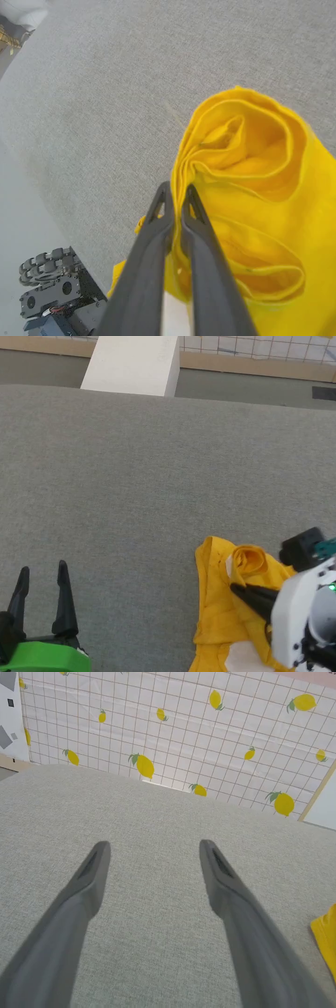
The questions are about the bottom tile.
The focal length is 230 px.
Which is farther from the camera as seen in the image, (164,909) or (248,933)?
(164,909)

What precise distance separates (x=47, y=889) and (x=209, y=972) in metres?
0.17

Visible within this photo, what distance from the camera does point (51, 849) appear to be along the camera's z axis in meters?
0.26

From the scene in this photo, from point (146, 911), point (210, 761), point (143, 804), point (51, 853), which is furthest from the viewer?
point (210, 761)

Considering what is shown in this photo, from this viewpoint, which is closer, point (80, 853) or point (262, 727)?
point (80, 853)

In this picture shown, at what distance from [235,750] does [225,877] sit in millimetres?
894

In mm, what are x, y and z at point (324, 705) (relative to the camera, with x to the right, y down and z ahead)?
(512, -439, 746)

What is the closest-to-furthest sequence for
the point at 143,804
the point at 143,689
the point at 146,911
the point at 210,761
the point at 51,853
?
the point at 146,911 < the point at 51,853 < the point at 143,804 < the point at 143,689 < the point at 210,761

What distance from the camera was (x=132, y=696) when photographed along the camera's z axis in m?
0.81

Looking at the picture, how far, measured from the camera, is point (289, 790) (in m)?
0.93

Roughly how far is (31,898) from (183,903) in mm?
149

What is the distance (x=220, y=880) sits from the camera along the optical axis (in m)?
0.08

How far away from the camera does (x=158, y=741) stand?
0.89 meters

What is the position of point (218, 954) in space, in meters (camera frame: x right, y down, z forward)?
(0.044, 0.100, 0.205)

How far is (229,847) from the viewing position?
327mm

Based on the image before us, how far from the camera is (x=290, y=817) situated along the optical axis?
0.97m

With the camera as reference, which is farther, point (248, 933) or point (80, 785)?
point (80, 785)

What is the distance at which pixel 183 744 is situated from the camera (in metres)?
0.88

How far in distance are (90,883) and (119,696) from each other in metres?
0.93

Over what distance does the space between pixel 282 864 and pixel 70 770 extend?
1.378 ft

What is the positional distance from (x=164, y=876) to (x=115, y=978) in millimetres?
114

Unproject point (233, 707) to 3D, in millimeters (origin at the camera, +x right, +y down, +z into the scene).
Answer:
(226, -462, 787)

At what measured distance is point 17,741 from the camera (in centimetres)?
96.9
